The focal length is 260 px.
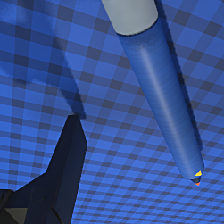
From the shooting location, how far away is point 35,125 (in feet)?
0.492

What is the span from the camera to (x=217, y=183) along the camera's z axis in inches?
7.58

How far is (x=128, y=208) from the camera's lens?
22.9cm

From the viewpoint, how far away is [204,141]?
15.4 centimetres
